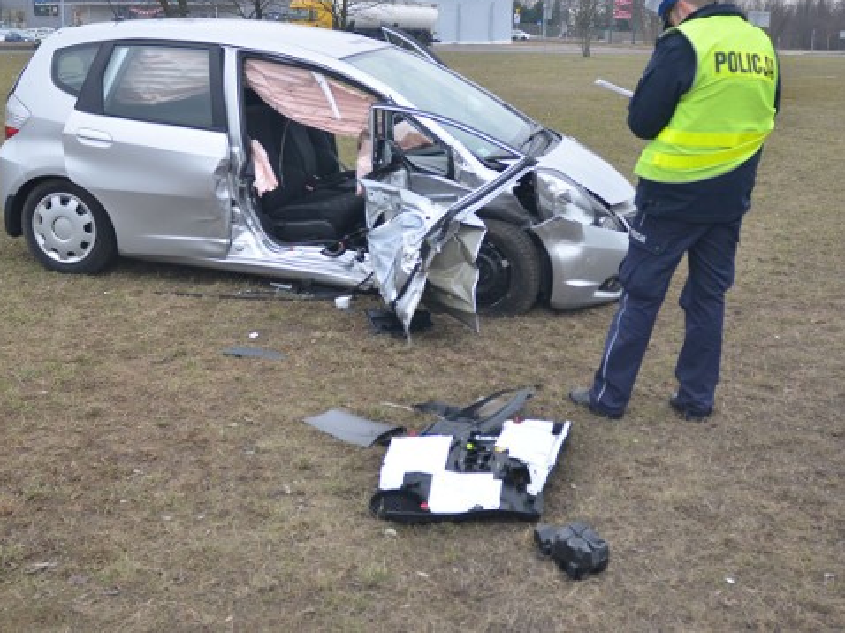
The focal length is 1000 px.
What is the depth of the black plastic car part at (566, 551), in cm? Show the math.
Edges: (538, 524), (597, 574)
Actual size ≈ 25.5 cm
Apparent size = √((597 − 538)² + (574 − 524)²) = 77 px
Distance from the camera = focal length × actual size ÷ apparent size = 1000 × 25.5 ÷ 77 = 331.2 cm
